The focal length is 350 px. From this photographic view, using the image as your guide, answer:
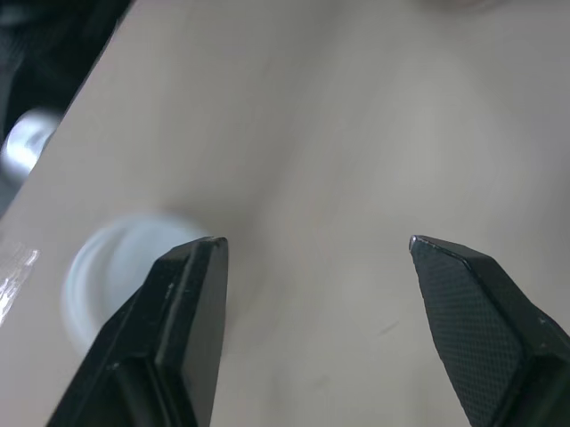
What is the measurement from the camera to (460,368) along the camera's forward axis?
74mm

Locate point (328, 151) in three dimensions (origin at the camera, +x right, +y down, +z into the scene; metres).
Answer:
(0.019, -0.029, 0.158)

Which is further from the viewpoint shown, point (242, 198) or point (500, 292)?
point (242, 198)

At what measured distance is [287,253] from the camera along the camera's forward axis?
0.149 metres

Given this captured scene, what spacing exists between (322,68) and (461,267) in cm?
12.3

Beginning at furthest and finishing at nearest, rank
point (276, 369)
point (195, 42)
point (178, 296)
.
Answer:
1. point (195, 42)
2. point (276, 369)
3. point (178, 296)

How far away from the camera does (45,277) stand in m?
0.148

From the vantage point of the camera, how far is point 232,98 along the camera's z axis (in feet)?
0.533

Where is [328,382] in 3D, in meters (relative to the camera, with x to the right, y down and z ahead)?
(0.015, 0.061, 0.126)

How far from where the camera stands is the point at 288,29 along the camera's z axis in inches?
6.58

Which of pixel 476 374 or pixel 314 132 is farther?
pixel 314 132

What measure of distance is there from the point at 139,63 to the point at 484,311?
173 millimetres

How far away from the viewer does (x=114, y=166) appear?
0.157m

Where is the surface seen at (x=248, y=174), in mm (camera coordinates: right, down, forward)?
(-17, -18, 157)

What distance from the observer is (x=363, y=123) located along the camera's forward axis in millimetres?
160

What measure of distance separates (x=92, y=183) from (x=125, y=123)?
3.2cm

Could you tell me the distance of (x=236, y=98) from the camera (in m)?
0.162

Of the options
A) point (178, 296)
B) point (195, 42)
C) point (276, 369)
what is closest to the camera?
point (178, 296)

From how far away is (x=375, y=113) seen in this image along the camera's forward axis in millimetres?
161

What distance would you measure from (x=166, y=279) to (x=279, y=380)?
81 millimetres

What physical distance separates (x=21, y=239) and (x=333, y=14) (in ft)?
0.583

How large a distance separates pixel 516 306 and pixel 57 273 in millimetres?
164

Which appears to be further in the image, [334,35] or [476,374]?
[334,35]
